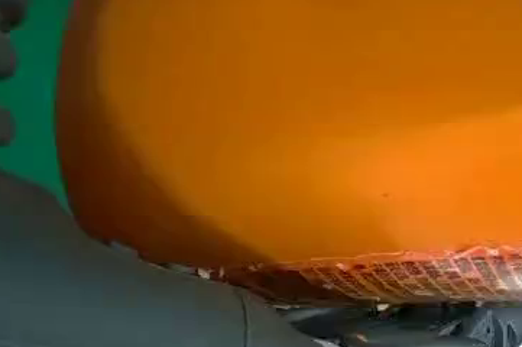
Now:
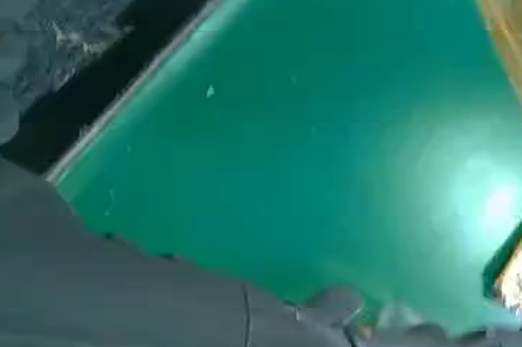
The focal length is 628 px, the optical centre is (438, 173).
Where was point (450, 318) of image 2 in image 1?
hidden
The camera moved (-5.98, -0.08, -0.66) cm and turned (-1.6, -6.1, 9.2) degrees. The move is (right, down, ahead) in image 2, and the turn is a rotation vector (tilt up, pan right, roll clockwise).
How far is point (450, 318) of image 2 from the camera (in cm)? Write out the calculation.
Same point in image 1: hidden, so can't triangulate
Depth by eye ~ 52.9 cm
